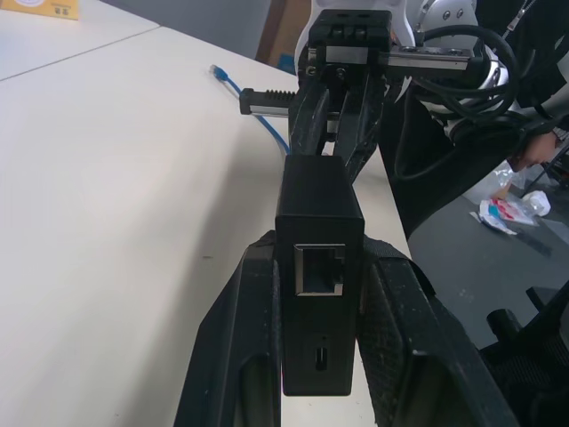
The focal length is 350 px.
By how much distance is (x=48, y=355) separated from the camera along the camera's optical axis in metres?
0.15

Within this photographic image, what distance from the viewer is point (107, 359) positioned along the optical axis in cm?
15.7

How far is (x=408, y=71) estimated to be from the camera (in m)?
0.15

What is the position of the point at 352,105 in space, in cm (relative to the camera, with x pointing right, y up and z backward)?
(2.9, 4.8, -15.0)

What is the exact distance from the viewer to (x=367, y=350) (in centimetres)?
7.7

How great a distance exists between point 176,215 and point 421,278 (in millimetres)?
201

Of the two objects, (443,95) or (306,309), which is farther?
(443,95)

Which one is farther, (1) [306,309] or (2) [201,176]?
(2) [201,176]

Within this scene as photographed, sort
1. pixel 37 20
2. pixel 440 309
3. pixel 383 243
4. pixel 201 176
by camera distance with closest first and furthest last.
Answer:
pixel 440 309 → pixel 383 243 → pixel 201 176 → pixel 37 20

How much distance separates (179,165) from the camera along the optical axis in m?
0.29

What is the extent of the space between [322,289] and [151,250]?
0.16 meters

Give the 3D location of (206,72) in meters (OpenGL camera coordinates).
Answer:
(-0.109, 0.201, -0.488)

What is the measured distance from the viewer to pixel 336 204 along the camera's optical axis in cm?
8.4

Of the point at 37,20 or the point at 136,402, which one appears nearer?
the point at 136,402

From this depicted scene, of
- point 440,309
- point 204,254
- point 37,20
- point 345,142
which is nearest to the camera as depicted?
point 440,309

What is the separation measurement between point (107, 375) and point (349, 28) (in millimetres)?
187

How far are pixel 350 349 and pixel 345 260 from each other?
24 mm

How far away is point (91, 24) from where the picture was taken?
49.6 centimetres

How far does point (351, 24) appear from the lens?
0.16 m

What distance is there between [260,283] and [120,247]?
6.48 inches

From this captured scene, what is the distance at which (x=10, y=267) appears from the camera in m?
0.17

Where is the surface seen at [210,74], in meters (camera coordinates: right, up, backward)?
(-0.104, 0.198, -0.486)

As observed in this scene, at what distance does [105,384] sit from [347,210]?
0.14m
